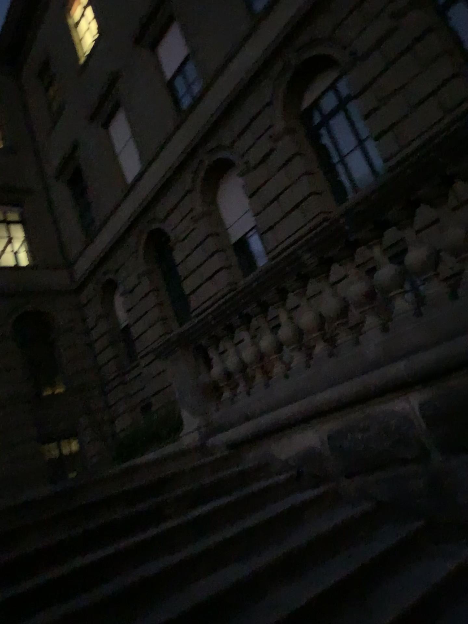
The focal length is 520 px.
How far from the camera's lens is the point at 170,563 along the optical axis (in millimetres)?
2838

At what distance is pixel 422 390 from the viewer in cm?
314

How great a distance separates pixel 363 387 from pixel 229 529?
4.02 feet

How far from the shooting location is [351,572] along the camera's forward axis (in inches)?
107

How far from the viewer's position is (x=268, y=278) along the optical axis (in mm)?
4250

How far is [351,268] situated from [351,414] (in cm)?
103

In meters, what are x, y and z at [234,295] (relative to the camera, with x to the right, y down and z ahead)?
(0.01, -0.09, 4.61)

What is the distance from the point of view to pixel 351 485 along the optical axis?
3512mm

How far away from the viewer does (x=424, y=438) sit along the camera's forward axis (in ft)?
10.3

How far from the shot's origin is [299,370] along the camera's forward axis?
4156 millimetres

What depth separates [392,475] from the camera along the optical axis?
331 cm

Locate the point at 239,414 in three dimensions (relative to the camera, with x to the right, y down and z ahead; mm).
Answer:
(55, 980, 4656)

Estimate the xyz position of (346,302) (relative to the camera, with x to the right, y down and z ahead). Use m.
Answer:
(0.83, -0.02, 3.81)

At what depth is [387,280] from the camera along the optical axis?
11.5 ft
